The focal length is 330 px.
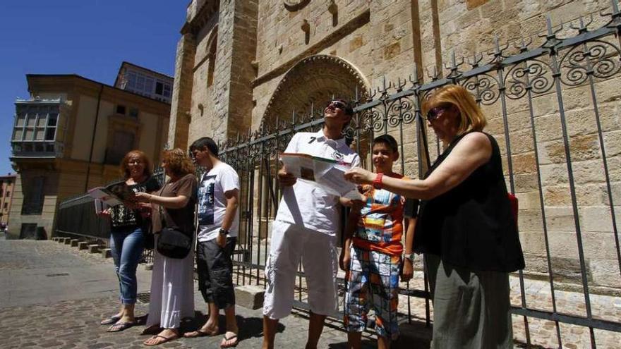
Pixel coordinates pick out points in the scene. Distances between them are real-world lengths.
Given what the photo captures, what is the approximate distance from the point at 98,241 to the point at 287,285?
12.4m

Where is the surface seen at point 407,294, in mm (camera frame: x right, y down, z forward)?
(761, 940, 2596)

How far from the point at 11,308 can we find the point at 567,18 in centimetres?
765

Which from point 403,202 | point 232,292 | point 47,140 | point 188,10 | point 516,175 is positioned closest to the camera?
point 403,202

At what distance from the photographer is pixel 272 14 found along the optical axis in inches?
438

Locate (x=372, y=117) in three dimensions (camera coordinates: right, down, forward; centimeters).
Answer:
(62, -57, 332)

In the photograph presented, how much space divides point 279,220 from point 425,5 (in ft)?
17.4

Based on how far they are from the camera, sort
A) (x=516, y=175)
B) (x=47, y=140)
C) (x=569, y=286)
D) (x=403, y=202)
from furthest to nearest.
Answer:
1. (x=47, y=140)
2. (x=516, y=175)
3. (x=569, y=286)
4. (x=403, y=202)

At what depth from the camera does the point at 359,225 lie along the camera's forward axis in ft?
7.60

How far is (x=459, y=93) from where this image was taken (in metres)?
1.53

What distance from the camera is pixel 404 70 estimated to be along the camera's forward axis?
5.69 metres

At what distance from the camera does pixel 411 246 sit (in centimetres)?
219

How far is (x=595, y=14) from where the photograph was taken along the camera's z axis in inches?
161

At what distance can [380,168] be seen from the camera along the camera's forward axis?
7.76 feet

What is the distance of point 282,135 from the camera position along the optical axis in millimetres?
4293

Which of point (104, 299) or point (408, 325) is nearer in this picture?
point (408, 325)

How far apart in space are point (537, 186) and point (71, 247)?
1544 cm

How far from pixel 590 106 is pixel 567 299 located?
227cm

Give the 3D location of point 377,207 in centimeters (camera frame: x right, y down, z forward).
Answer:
(46, 23, 226)

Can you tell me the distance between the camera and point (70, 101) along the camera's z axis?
73.7 ft

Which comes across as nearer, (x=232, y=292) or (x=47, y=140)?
(x=232, y=292)

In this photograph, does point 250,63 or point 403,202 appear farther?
point 250,63

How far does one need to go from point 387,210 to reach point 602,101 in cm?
348
